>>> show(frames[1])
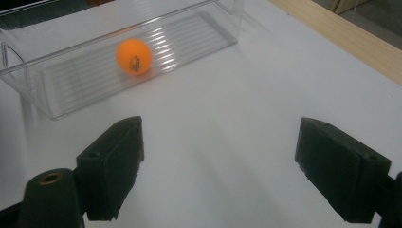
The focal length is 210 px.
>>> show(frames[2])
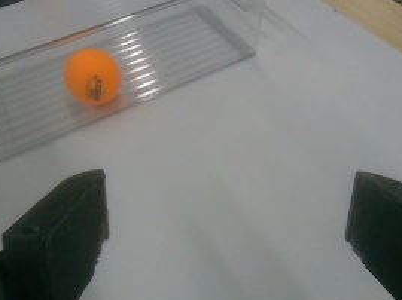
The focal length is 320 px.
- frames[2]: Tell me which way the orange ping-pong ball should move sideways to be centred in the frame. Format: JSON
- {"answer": "right"}
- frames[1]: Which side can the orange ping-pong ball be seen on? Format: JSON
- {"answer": "left"}
